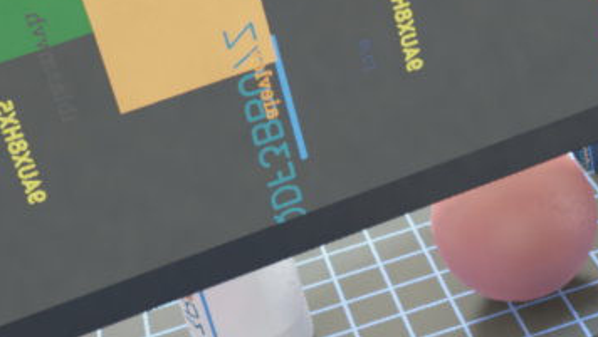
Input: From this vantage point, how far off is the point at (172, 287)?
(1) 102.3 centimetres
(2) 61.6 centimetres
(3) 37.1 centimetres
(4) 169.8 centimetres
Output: 3
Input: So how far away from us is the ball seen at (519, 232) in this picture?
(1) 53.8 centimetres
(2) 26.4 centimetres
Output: 1
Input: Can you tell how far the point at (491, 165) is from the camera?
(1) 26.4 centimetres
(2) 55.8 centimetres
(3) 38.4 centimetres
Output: 3
